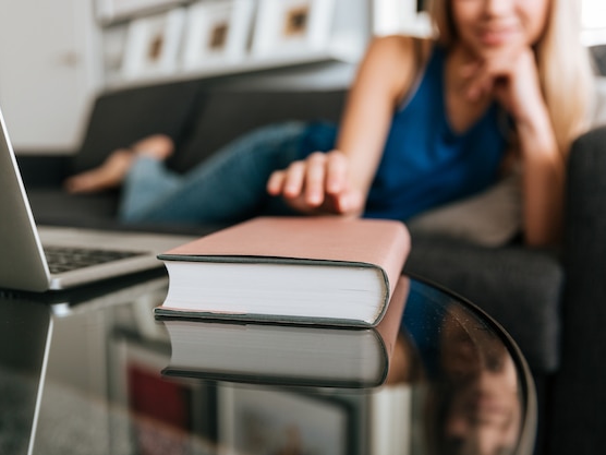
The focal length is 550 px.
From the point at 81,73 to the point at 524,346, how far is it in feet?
9.55

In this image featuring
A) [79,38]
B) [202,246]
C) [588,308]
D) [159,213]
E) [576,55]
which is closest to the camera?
[202,246]

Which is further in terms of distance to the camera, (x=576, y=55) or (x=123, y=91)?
(x=123, y=91)

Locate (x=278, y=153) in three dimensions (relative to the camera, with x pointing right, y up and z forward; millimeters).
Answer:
(-48, 147, 1081)

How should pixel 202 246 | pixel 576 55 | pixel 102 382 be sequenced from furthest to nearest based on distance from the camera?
pixel 576 55
pixel 202 246
pixel 102 382

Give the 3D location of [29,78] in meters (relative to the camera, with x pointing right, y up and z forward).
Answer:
(-1.61, 0.88, 3.24)

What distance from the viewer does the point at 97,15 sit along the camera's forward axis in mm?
2807

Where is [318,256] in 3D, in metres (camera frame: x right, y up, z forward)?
(0.01, -0.02, 0.34)

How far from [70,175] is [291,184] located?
198 cm

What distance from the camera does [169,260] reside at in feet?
1.17

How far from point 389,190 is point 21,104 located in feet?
9.66

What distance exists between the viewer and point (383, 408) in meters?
0.24

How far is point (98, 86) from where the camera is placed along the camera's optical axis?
9.66 feet

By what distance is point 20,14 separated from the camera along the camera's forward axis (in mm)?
3250

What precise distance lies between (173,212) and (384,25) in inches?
44.0

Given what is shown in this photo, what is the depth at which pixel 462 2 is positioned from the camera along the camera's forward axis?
0.91 m

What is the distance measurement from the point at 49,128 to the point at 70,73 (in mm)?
374

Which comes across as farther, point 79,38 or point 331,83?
point 79,38

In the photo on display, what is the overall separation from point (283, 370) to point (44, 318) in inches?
7.9

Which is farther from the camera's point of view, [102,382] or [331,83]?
[331,83]

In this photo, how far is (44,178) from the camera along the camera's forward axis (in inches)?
87.5

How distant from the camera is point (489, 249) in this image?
0.79 metres

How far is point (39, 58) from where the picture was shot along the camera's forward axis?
3208 millimetres
